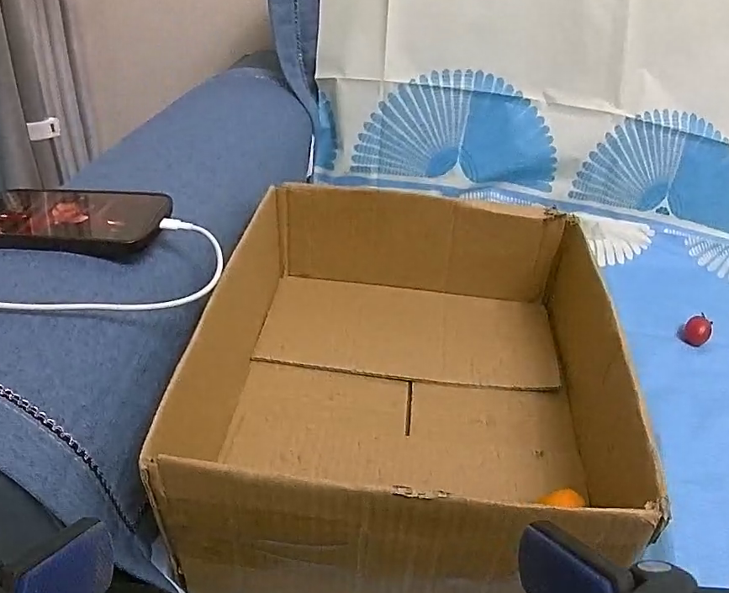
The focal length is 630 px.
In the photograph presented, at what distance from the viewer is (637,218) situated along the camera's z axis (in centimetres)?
79.5

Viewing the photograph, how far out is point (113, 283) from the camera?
1.263 feet

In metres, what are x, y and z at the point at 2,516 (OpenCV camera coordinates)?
(-0.203, 0.119, 0.293)

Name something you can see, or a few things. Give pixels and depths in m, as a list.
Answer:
- open cardboard box (405, 528): 0.296 m
- phone (69, 219): 0.418 m

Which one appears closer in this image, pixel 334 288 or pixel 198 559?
pixel 198 559

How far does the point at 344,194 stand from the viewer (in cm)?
56.2

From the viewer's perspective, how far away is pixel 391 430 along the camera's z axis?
45.8 centimetres

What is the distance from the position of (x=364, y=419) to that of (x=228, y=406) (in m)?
0.103

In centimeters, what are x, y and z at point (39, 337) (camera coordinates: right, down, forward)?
(-18.9, 2.0, 33.1)

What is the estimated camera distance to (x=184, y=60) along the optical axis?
3.305ft

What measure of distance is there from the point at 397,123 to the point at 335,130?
0.264ft

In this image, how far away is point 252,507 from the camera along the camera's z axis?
0.299 m

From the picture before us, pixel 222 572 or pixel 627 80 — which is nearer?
pixel 222 572

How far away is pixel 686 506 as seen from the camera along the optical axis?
16.73 inches

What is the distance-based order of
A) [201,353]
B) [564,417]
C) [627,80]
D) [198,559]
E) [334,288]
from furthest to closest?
[627,80] → [334,288] → [564,417] → [201,353] → [198,559]

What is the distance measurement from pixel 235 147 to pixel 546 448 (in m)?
0.407

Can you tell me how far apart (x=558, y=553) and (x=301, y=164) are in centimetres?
65.8

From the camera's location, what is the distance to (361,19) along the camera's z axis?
75.4 cm
